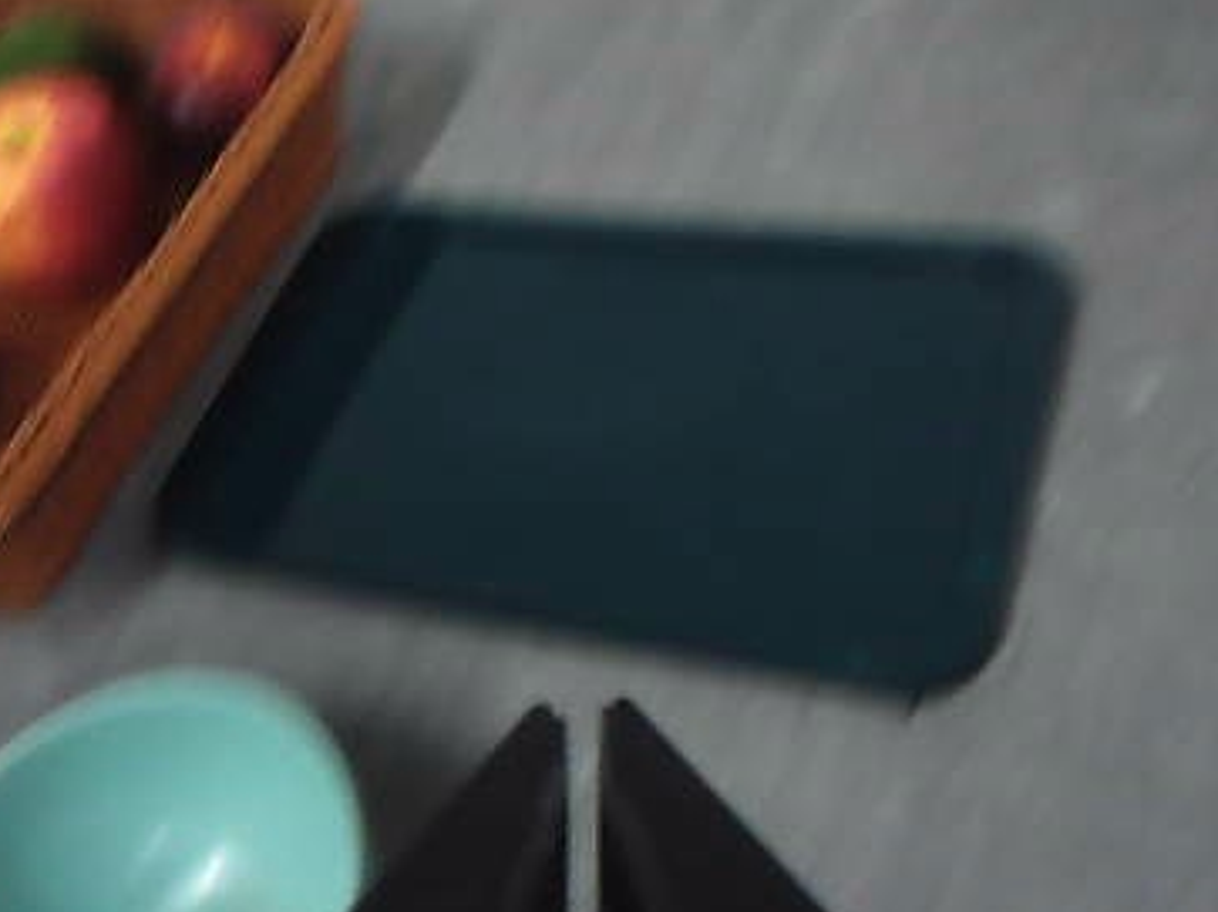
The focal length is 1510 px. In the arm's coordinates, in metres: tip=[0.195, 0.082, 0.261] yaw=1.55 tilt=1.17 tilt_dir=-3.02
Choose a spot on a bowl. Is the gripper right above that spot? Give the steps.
Bowl: at (105, 910)
Where the gripper would land: below the image
Gap right in the image ~ -0.196 m
Gap up in the image ~ 0.114 m
Image right, in the arm's axes = (cos(yaw), sin(yaw)) = (cos(1.55), sin(1.55)) = (0.021, 1.000)
Image up, in the arm's axes = (-sin(yaw), cos(yaw)) = (-1.000, 0.021)
Move = gap right * image right + gap up * image up = -0.196 * (0.021, 1.000) + 0.114 * (-1.000, 0.021) = (-0.118, -0.194) m
Goal = tip + move = (0.195, 0.082) + (-0.118, -0.194) = (0.077, -0.112) m
Distance to move = sqrt((-0.118)**2 + (-0.194)**2) = 0.227 m
Lined up (within 0.02 m)? 0.227 >= 0.02, so no
